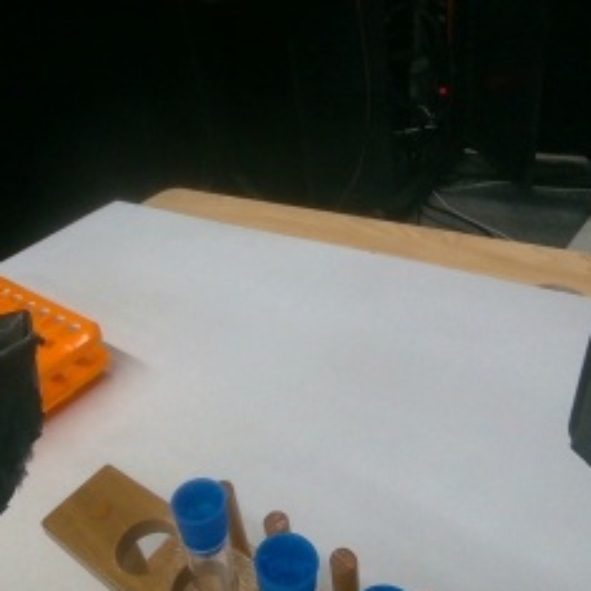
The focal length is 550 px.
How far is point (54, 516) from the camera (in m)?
0.214
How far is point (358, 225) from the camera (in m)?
0.602
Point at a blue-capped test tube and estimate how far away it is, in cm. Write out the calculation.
Pixel: (199, 499)
Edges: (184, 544), (226, 539)
Span in the image = √((226 - 184)² + (544 - 539)²) = 42 px
Physical span ≈ 1.3 cm
Depth = focal length × physical span / span in the image = 550 × 1.3 / 42 = 17.0 cm
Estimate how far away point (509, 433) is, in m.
0.311
